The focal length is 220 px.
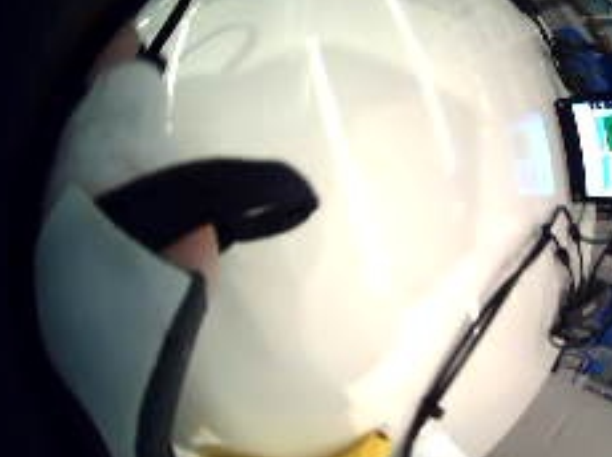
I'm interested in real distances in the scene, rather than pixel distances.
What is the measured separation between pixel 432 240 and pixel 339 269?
0.159 ft

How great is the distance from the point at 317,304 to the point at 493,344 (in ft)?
0.495

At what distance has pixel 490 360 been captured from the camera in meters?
0.108

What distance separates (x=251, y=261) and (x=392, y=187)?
2.54 inches

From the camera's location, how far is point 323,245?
8.4cm

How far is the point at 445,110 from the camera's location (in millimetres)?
89

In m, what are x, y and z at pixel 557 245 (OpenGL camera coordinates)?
(0.231, -0.011, -0.105)

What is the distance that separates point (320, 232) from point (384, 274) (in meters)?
0.034

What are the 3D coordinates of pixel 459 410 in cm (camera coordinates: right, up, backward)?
(11.5, -15.9, -10.7)

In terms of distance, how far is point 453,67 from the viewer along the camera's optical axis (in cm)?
8.9

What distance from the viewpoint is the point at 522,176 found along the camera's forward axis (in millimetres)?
102

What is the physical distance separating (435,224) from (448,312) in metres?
0.053

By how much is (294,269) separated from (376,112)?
0.243ft

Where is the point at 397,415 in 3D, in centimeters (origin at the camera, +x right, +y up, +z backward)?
(4.8, -12.1, -9.6)

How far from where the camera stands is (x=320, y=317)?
0.085 m

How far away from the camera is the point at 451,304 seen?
0.096 m

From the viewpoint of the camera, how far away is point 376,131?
3.33 inches

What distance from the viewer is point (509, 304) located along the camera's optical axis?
108mm
